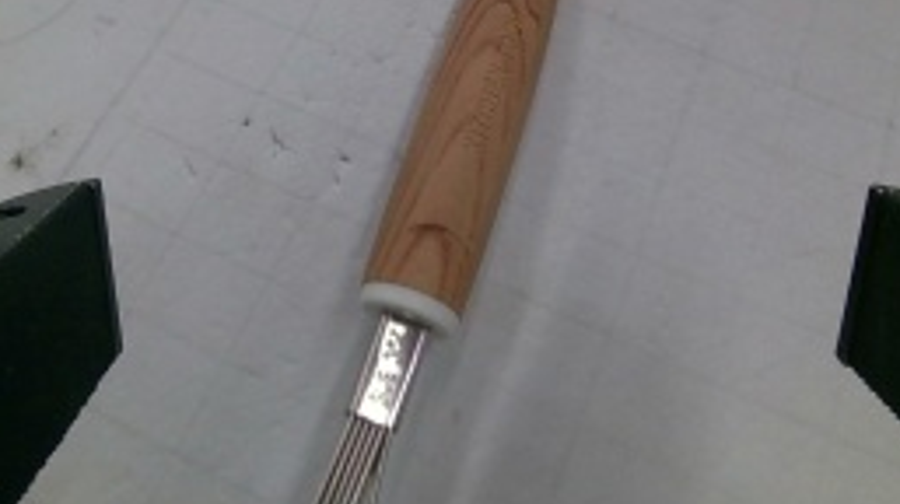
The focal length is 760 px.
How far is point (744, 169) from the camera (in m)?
0.181
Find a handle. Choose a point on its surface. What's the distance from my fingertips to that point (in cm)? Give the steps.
Where the fingertips would meet: at (467, 222), depth ≈ 11.4 cm
Handle: at (478, 103), depth ≈ 16.2 cm
Forward = object depth - fingertip depth = 16.2 - 11.4 = 4.8 cm
Right of the fingertips ≈ 0.6 cm
Down from the fingertips ≈ -2.2 cm
Total distance = √(forward² + right² + down²) = √(4.8² + 0.6² + (-2.2)²) = 5.3 cm
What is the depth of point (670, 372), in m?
0.160
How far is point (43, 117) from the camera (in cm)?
18.0
